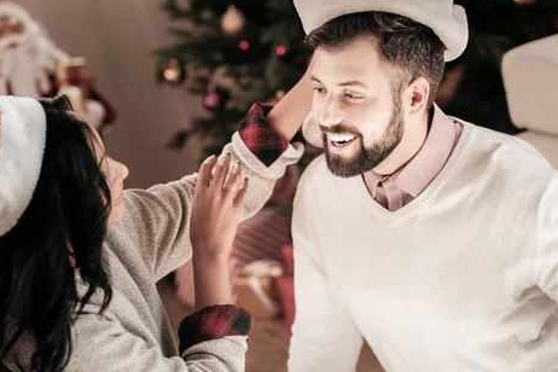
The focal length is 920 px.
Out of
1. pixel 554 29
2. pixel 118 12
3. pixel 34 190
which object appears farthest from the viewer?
pixel 118 12

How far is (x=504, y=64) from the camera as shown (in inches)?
91.8

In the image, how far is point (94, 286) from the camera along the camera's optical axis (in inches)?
45.7

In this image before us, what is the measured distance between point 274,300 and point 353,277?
4.59ft

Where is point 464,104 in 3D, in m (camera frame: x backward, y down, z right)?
(-2.66, -0.24, 0.53)

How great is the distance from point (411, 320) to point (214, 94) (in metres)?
1.73

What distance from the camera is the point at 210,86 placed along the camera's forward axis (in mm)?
3054

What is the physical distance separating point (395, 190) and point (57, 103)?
0.51 meters

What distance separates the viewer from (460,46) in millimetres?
1321

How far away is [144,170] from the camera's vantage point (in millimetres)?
3813

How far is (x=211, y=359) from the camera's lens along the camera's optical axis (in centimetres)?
123

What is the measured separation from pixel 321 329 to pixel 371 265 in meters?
0.21

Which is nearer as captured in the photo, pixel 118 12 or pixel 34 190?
pixel 34 190

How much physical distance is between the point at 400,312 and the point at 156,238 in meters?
0.40

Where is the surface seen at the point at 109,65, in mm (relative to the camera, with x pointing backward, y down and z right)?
(-3684, -478, -676)

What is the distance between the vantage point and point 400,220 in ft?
4.50

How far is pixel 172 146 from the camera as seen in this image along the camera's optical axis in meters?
3.17

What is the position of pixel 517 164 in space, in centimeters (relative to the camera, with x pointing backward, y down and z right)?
(-130, -3, 34)

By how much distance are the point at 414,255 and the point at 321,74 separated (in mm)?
303

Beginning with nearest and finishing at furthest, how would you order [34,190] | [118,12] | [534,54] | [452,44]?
1. [34,190]
2. [452,44]
3. [534,54]
4. [118,12]

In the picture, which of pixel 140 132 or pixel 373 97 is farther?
pixel 140 132

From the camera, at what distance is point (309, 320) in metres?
1.58

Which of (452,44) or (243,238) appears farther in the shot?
(243,238)
